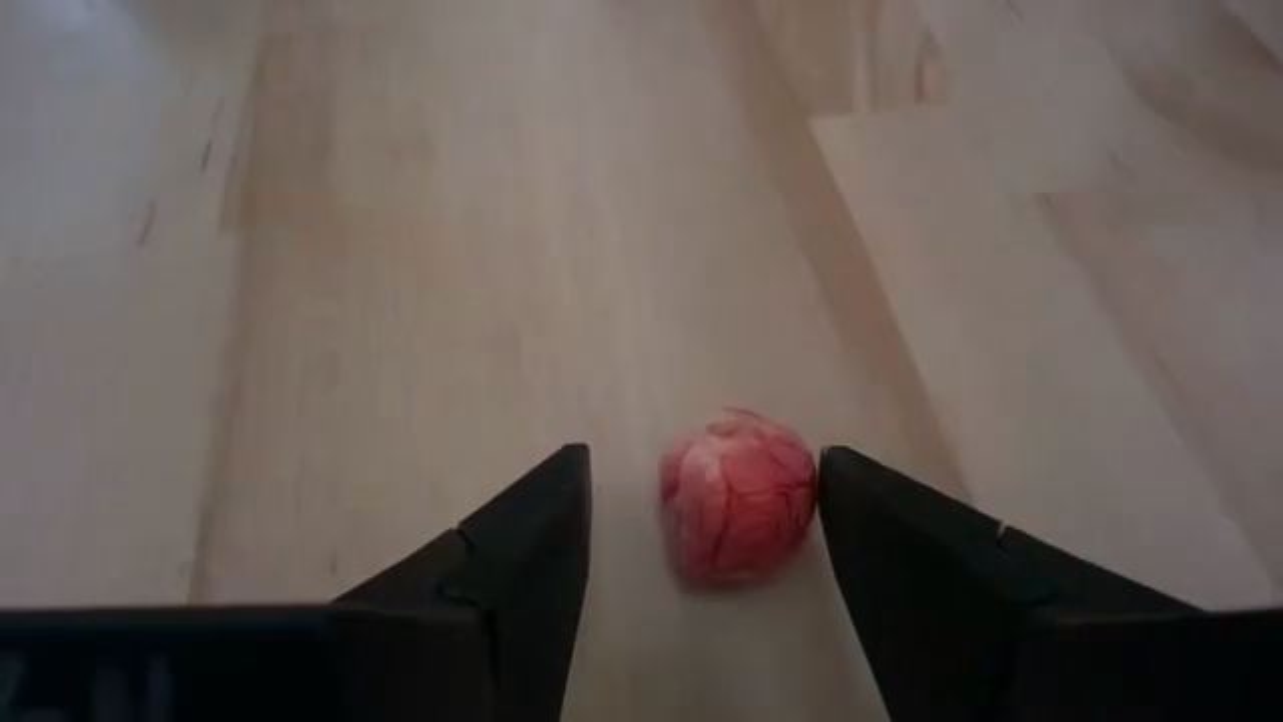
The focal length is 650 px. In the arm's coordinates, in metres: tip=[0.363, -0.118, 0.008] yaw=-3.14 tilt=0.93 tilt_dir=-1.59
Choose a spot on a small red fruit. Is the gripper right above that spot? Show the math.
Small red fruit: at (740, 494)
Where the gripper would land: (705, 479)
Offset right in the picture ≈ 0.004 m
Offset up in the picture ≈ -0.006 m
Picture right, in the arm's axes = (cos(yaw), sin(yaw)) = (cos(-3.14), sin(-3.14)) = (-1.000, -0.002)
Picture up, in the arm's axes = (-sin(yaw), cos(yaw)) = (0.002, -1.000)
Move = offset right × picture right + offset up × picture up = 0.004 × (-1.000, -0.002) + (-0.006) × (0.002, -1.000) = (-0.004, 0.006) m
New position = tip + move = (0.363, -0.118) + (-0.004, 0.006) = (0.359, -0.112) m
Distance to move = √((-0.004)² + 0.006²) = 0.007 m
Lined up (within 0.02 m)? 0.007 < 0.02, so yes
